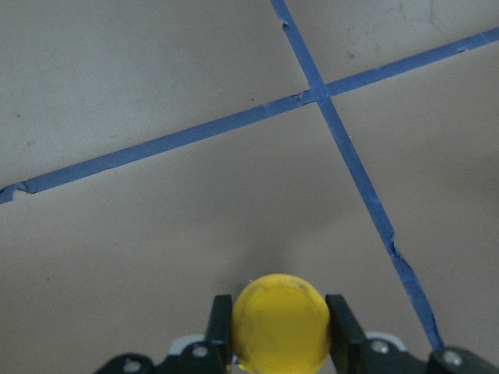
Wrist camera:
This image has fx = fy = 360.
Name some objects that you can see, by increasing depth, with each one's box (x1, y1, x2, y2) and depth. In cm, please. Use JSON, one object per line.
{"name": "blue tape", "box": [271, 0, 443, 350], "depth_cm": 21.4}
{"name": "blue tape", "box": [0, 90, 317, 203], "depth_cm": 22.4}
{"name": "blue tape", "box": [327, 27, 499, 97], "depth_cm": 25.4}

